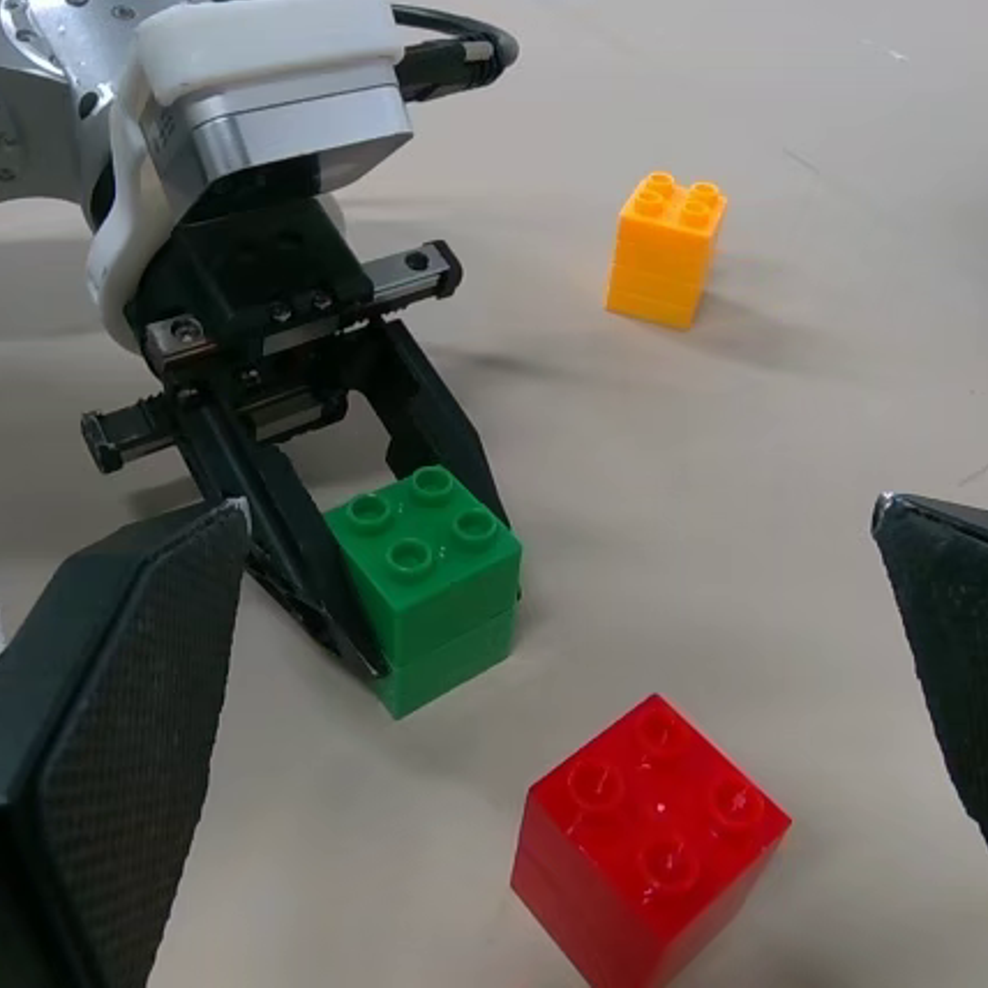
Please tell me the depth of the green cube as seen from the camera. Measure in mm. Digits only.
176

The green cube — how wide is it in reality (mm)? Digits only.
33

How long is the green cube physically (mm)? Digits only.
46

